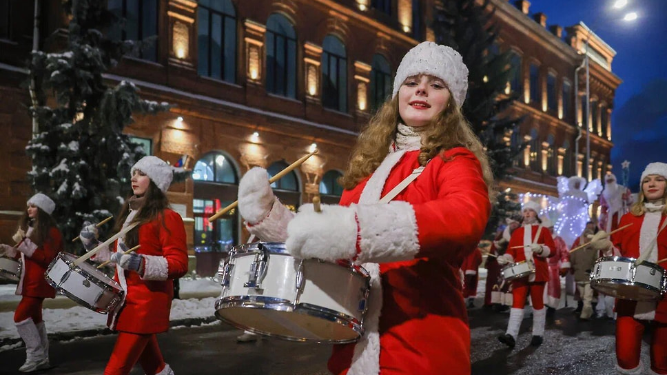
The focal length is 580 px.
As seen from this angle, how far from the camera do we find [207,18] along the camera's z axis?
19156 mm

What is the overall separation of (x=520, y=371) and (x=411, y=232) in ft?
20.8

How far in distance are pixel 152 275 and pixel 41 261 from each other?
3565 millimetres

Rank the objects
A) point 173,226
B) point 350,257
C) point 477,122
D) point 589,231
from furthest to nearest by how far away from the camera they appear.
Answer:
point 477,122 > point 589,231 > point 173,226 > point 350,257

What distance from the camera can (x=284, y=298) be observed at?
203cm

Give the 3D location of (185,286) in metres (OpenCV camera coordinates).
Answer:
(-3.88, 2.59, 15.25)

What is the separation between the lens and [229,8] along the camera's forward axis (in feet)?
65.0

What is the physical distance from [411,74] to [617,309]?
415 centimetres

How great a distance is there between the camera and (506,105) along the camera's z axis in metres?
22.7

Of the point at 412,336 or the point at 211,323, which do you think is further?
the point at 211,323

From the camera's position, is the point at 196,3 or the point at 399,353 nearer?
the point at 399,353

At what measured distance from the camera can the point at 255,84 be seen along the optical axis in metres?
20.6

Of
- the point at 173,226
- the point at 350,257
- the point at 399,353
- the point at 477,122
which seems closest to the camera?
the point at 350,257

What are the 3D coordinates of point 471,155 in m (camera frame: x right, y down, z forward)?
(0.52, -0.12, 2.19)

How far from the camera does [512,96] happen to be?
72.8 ft

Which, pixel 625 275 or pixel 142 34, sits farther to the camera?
pixel 142 34

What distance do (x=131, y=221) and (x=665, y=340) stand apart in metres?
4.79

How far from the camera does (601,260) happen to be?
18.1 feet

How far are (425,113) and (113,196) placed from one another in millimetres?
11385

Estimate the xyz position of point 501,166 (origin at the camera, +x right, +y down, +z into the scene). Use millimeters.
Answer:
(6429, -802, 22250)

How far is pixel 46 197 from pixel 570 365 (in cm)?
723

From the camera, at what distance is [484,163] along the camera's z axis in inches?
95.4

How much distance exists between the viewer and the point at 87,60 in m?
12.2
